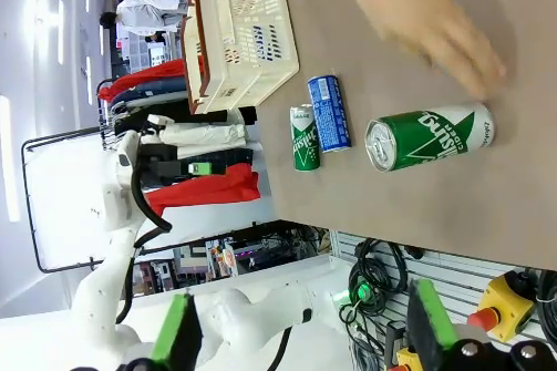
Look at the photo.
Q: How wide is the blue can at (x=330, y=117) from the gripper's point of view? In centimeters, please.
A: Just about 5.1 cm.
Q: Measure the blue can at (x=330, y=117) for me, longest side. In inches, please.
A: Estimated 5.1 in.
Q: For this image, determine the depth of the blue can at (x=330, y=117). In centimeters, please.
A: Somewhere near 67.5 cm.
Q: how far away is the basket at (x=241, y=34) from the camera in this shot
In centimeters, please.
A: It's 80.2 cm away.
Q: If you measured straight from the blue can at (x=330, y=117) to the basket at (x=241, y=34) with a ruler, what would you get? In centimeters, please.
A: About 29.7 cm apart.
